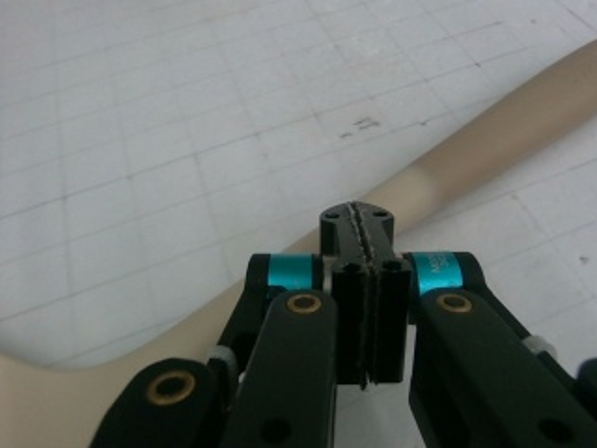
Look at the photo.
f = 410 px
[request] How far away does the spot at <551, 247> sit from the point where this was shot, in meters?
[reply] approximately 0.113 m
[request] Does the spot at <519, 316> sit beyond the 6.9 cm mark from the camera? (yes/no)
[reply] yes
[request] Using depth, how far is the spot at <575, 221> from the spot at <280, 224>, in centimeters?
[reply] approximately 8.8 cm
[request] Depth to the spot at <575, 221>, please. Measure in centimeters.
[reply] approximately 11.6 cm
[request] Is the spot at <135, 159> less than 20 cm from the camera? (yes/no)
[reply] yes
